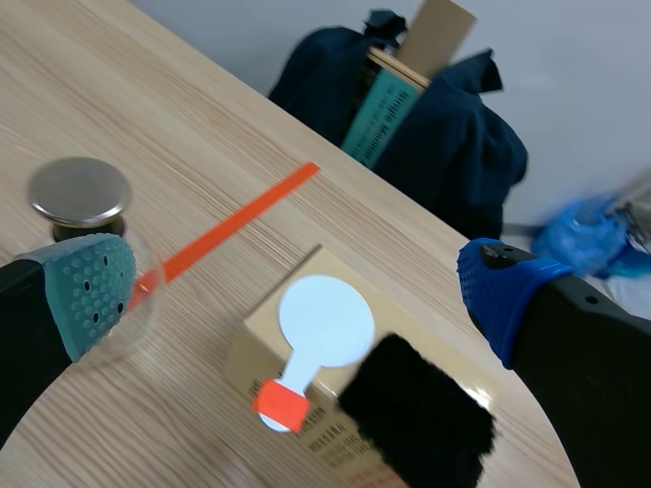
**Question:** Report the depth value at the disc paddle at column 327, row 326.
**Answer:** About 26.9 centimetres.

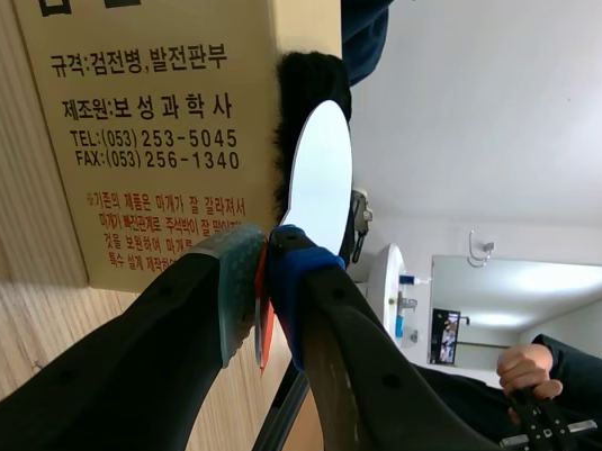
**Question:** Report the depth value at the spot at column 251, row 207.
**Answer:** About 15.6 centimetres.

